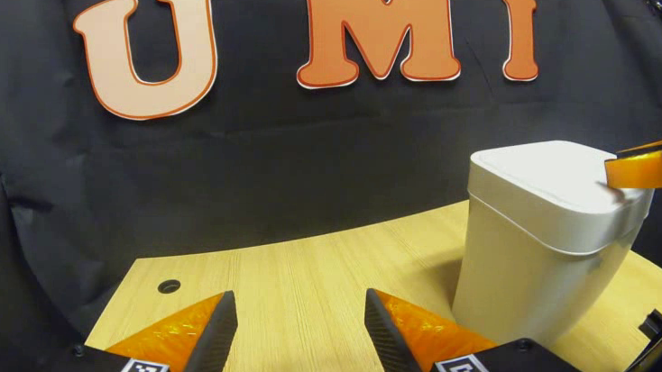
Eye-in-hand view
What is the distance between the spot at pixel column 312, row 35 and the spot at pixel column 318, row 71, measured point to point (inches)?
3.1in
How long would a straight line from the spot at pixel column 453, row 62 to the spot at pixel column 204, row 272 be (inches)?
29.6in
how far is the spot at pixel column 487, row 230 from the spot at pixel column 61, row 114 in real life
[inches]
30.3in
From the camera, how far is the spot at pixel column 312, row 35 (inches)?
17.8in
